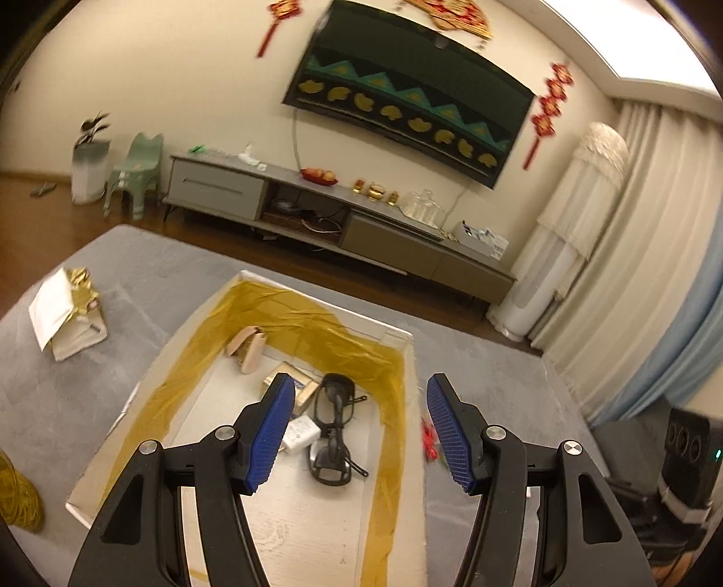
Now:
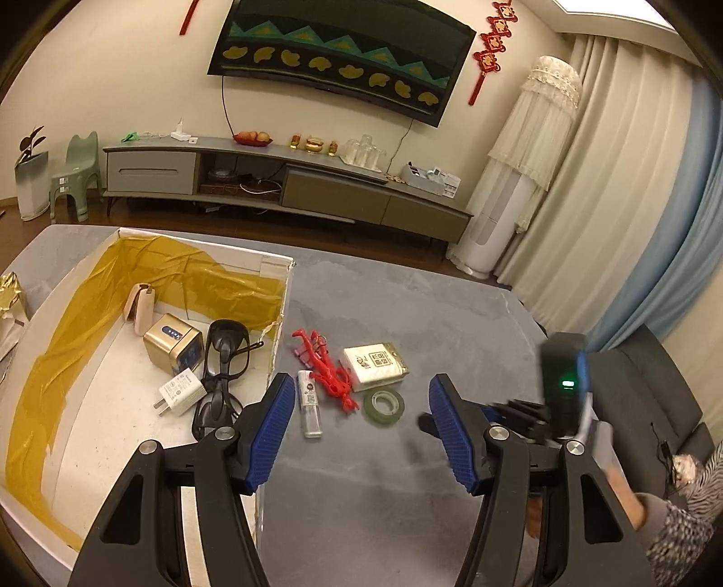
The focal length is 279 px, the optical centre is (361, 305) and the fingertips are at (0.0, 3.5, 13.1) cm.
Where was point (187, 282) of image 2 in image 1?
[304, 335]
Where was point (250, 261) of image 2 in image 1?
[374, 330]
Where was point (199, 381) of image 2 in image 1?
[318, 428]
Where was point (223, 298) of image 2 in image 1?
[336, 354]
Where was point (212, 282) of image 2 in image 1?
[330, 340]
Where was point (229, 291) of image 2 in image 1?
[344, 350]
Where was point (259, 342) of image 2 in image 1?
[363, 396]
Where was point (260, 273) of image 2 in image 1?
[380, 341]
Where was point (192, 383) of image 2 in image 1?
[311, 429]
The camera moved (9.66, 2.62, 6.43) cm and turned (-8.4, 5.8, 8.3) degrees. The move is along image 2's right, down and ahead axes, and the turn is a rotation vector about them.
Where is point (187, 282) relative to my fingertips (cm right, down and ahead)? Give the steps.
In image 1: (304, 335)
Lens distortion: too large to triangulate
Depth ≈ 27.3 cm
Right of the camera ≈ -19.9 cm
Down from the camera ≈ -2.6 cm
Offset = (right, down, depth) − fingertips = (-19.9, -2.6, 27.3) − (0.0, 3.5, 13.1) = (-19.9, -6.1, 14.2) cm
If I closed now, would that point be between the fingertips? no
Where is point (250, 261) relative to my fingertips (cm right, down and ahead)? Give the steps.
In image 1: (374, 330)
Lens distortion: too large to triangulate
Depth ≈ 26.6 cm
Right of the camera ≈ -11.3 cm
Down from the camera ≈ -4.5 cm
Offset = (right, down, depth) − fingertips = (-11.3, -4.5, 26.6) − (0.0, 3.5, 13.1) = (-11.3, -8.0, 13.5) cm
If I closed now, would that point be between the fingertips? no
